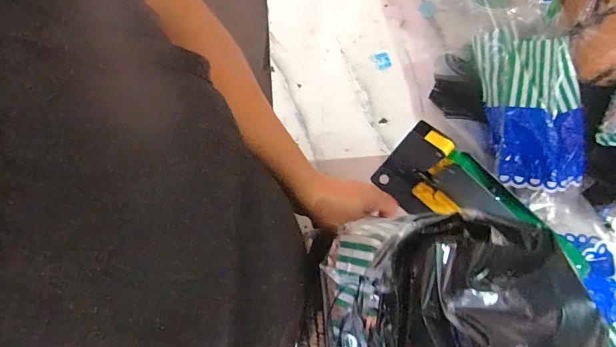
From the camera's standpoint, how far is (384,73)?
1.880 feet

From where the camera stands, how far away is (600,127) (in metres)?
0.538

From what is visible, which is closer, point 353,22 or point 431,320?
point 431,320

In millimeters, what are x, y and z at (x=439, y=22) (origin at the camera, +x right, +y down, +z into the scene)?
(186, -214, 582)

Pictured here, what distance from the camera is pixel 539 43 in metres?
0.461

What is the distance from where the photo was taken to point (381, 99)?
56.0 centimetres

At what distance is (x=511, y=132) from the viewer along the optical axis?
0.485 m

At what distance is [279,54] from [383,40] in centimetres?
14.8

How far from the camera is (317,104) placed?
0.559m

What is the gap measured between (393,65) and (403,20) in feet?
0.234

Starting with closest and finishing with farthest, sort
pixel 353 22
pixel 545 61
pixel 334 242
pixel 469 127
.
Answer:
pixel 334 242 < pixel 545 61 < pixel 469 127 < pixel 353 22

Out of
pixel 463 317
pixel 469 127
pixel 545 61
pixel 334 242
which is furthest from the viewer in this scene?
pixel 469 127

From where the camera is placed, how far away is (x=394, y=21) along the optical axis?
0.587 meters

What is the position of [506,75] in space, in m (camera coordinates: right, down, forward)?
(0.233, -0.115, 0.481)

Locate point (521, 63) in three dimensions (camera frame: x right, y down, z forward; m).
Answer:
(0.243, -0.125, 0.467)

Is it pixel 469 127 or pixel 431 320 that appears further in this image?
pixel 469 127

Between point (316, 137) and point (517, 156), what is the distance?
246 millimetres

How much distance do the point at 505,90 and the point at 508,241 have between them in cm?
30.6

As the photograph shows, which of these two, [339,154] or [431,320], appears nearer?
[431,320]

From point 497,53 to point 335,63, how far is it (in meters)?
0.204

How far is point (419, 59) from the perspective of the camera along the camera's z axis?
0.573m

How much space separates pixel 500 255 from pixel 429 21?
0.444 metres

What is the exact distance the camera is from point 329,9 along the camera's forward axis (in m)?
0.588
